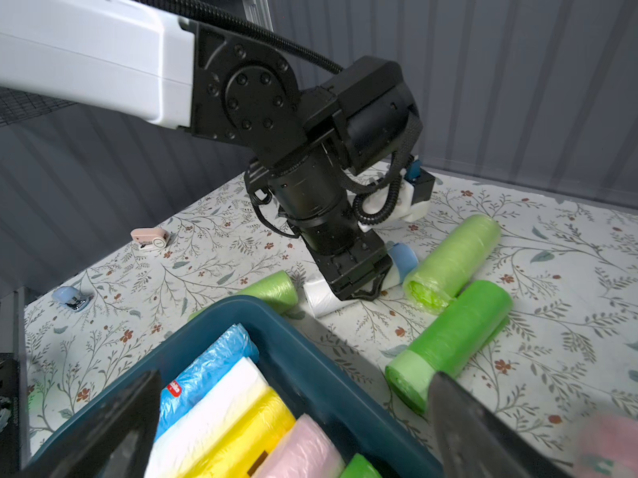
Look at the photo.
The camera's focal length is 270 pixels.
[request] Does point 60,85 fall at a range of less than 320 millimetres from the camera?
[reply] yep
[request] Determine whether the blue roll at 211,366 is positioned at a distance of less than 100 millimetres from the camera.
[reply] nope
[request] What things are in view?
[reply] A robot arm, a dark teal bin, several colourful plastic rolls, two small toy-like objects and a table with a floral pattern are in view.
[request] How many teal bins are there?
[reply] There is one teal bin.
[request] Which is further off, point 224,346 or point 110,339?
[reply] point 110,339
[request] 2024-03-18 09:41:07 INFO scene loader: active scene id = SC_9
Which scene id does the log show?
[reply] The log shows the scene id SC_9.
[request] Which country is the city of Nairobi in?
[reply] Nairobi is in Kenya.
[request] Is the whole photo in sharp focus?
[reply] No, the gripper fingers at the bottom edge are blurry while the middle of the scene is fairly sharp.
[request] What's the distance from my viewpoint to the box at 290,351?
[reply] about 273 millimetres
